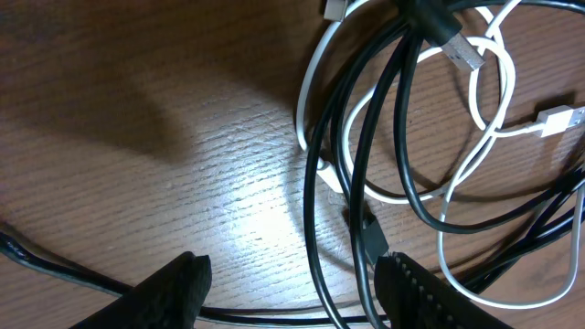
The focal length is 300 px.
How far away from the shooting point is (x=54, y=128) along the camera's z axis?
10.7 cm

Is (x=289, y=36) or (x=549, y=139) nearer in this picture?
(x=289, y=36)

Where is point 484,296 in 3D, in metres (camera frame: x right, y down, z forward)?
(0.133, 0.092, 0.206)

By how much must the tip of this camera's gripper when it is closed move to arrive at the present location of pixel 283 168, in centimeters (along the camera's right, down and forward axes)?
(-0.4, -3.2, 3.8)

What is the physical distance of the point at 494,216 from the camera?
17.6 centimetres

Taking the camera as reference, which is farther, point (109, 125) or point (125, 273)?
point (125, 273)

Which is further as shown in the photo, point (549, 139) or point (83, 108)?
point (549, 139)

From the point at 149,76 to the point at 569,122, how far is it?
0.206m

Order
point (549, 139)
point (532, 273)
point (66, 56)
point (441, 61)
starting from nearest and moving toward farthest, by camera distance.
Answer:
point (66, 56)
point (441, 61)
point (549, 139)
point (532, 273)

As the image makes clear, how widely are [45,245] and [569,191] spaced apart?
273 millimetres

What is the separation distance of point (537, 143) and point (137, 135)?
20.0 centimetres

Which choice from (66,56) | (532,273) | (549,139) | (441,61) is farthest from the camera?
(532,273)

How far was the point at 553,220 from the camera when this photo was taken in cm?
18.3

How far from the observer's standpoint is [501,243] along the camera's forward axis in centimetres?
18.8

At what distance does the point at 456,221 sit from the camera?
0.170m

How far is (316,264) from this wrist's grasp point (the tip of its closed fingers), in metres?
0.033

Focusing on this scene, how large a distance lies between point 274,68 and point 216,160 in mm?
45

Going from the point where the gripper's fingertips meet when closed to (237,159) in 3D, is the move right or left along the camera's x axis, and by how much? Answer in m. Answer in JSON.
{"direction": "left", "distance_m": 0.023}

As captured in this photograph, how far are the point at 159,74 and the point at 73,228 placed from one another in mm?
76

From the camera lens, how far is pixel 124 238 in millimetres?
130

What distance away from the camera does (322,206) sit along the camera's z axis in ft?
0.479

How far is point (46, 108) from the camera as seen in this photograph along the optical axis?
104 mm

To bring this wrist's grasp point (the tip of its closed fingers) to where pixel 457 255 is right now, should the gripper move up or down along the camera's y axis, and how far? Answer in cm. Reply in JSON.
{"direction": "down", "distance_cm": 2.2}

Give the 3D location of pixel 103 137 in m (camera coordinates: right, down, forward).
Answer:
(-0.073, -0.010, 0.112)

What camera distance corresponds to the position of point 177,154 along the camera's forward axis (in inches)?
4.76

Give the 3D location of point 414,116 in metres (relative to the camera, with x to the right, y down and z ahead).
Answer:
(0.056, -0.022, 0.138)

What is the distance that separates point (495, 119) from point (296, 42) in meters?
0.102
